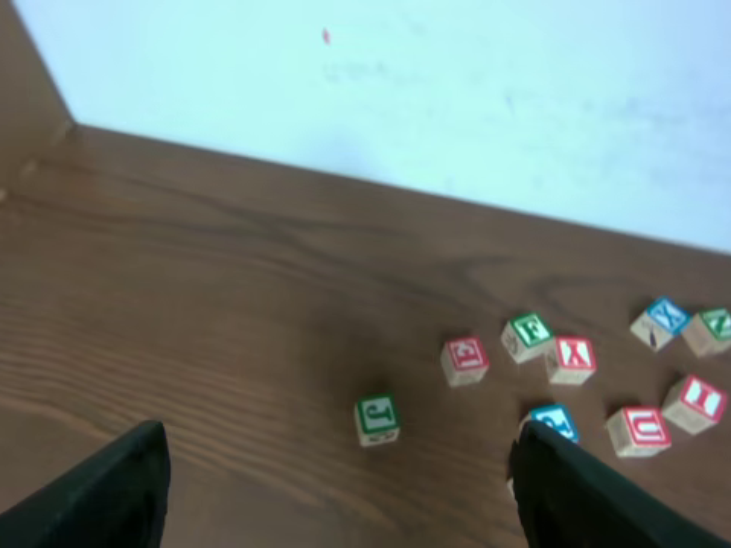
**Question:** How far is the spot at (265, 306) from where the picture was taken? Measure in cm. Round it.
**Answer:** 48 centimetres

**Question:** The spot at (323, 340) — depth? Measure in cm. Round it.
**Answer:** 46 centimetres

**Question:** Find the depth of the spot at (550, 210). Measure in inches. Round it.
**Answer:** 22 inches

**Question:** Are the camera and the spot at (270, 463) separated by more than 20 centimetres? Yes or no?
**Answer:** yes

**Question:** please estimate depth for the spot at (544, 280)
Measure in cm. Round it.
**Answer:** 51 centimetres

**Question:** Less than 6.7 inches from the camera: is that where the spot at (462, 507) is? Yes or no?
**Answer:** no

